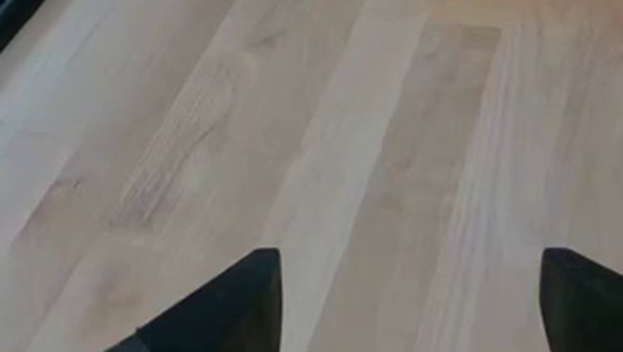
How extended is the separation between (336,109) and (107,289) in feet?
0.524

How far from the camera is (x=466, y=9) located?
0.416 metres

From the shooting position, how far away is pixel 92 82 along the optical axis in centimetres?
44.9

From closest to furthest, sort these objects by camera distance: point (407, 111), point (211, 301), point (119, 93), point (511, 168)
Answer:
point (211, 301), point (511, 168), point (407, 111), point (119, 93)

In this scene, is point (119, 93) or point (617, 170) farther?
point (119, 93)

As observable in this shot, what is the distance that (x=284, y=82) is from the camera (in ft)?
1.351

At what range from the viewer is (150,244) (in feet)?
1.189

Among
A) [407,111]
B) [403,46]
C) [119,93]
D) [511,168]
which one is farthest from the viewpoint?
[119,93]

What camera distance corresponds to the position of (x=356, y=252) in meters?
0.332

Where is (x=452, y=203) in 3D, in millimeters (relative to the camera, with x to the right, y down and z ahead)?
(72, 14, 335)

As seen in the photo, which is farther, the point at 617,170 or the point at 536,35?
the point at 536,35

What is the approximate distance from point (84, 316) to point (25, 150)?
135 millimetres

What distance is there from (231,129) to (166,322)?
0.322m

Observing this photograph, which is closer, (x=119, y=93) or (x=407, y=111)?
(x=407, y=111)

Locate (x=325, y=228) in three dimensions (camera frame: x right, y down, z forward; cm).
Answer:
(0.8, 2.7, 34.4)

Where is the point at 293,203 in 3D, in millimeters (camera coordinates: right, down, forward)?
(-9, 15, 357)

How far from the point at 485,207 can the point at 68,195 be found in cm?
23.8

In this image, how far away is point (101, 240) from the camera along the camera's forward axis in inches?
14.62

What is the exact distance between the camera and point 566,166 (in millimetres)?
334

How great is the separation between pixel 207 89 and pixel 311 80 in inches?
2.67

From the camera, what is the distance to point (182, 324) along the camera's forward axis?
0.080 meters

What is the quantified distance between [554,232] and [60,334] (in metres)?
0.251

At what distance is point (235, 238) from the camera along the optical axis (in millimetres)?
353
